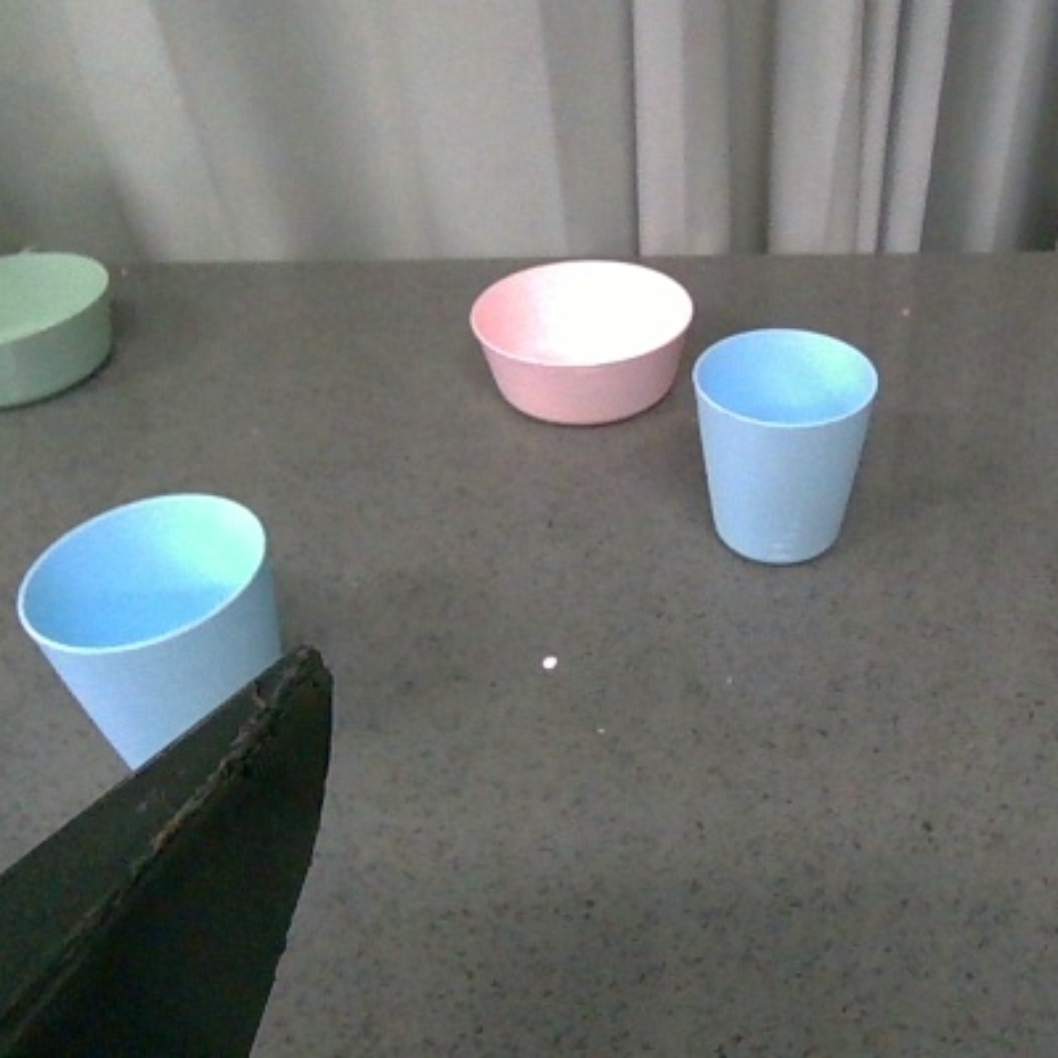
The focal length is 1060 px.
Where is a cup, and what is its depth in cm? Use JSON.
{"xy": [786, 396], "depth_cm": 48.4}
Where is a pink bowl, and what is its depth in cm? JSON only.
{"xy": [579, 340], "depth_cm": 63.0}
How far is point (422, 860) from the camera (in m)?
0.346
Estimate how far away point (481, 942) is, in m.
0.323
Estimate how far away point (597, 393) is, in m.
0.547
